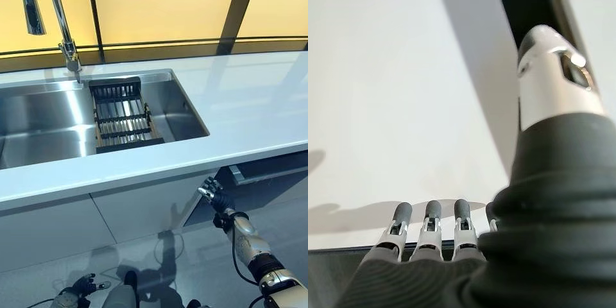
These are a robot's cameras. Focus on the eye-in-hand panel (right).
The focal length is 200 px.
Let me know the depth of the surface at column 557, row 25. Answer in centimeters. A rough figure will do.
13
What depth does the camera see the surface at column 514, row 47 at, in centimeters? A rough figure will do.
14
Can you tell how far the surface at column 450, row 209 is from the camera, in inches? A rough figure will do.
7
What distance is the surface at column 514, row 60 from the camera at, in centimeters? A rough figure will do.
14
